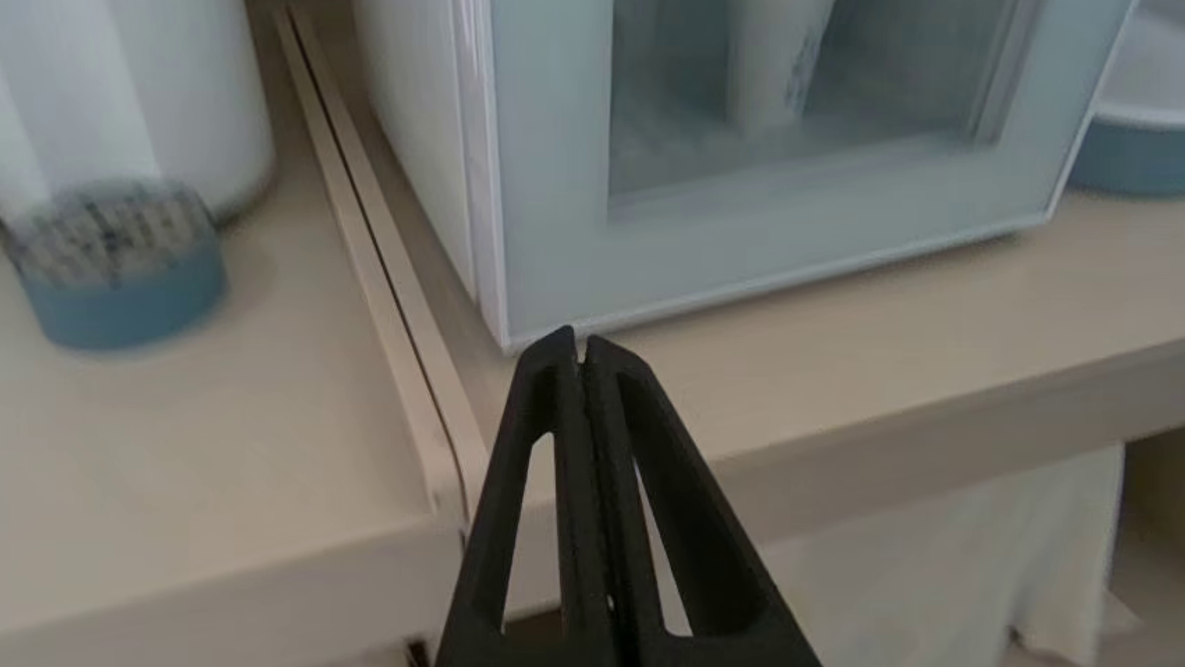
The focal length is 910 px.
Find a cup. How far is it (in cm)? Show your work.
Position in the image: (777, 35)
Edge pixels: (728, 19), (819, 49)
Size in pixels = √((819 - 728)² + (49 - 19)²) = 96 px
Actual size ≈ 6.1 cm
Distance = focal length × actual size / size in pixels = 910 × 6.1 / 96 = 57.8 cm
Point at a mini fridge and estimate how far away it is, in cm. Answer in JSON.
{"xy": [503, 98], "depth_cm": 41.6}
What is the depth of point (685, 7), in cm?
68.2
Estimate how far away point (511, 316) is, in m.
0.49
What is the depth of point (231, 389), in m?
0.51
